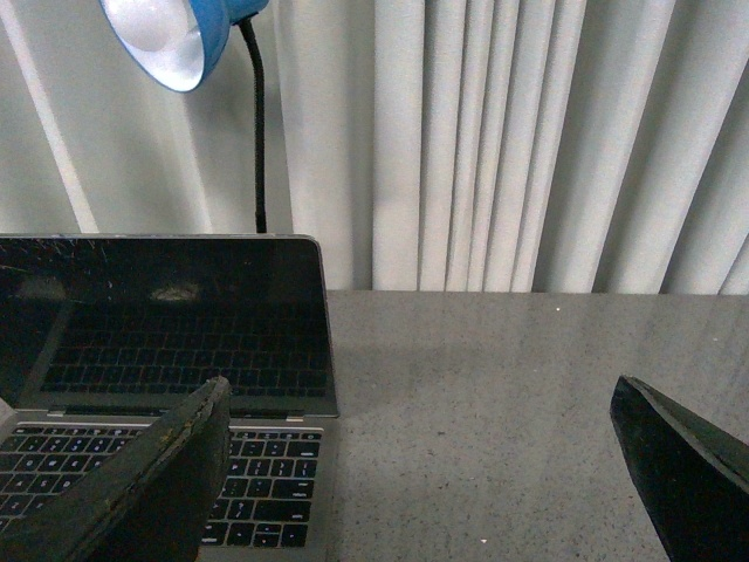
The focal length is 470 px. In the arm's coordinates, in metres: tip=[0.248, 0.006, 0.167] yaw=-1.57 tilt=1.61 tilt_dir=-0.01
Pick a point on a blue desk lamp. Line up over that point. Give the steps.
Blue desk lamp: pixel (176, 36)
Where the gripper would land: below the image
Gap right in the image ≈ -0.160 m
Gap up in the image ≈ 0.330 m
Image right, in the arm's axes = (cos(yaw), sin(yaw)) = (cos(-1.57), sin(-1.57)) = (0.001, -1.000)
Image up, in the arm's axes = (-sin(yaw), cos(yaw)) = (1.000, 0.001)
Move = gap right × image right + gap up × image up = -0.160 × (0.001, -1.000) + 0.330 × (1.000, 0.001) = (0.330, 0.160) m
Goal = tip + move = (0.248, 0.006) + (0.330, 0.160) = (0.578, 0.166) m
Length of the move = √(0.330² + 0.160²) = 0.367 m
Lined up before moving (within 0.02 m)? 0.367 ≥ 0.02, so no
